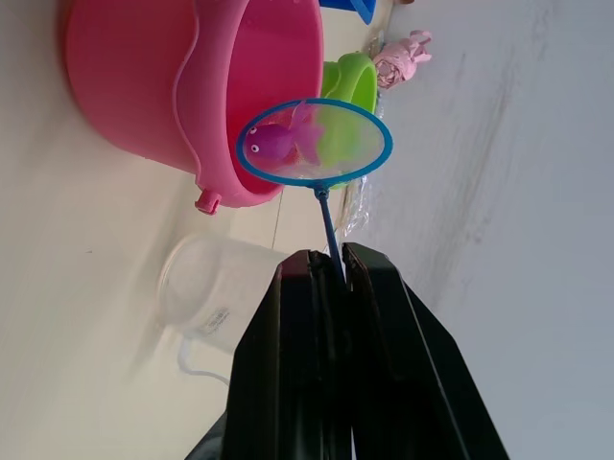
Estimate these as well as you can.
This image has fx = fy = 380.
The pink fish at (273,142) sits 16.8 cm from the camera.
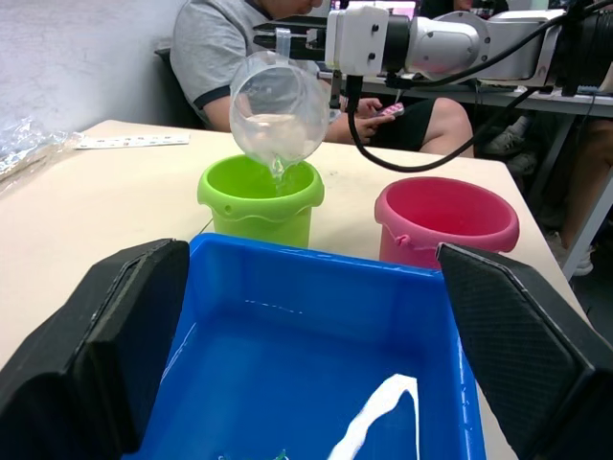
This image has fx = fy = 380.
The spot at (501,211) sits 31.8 cm from the camera.
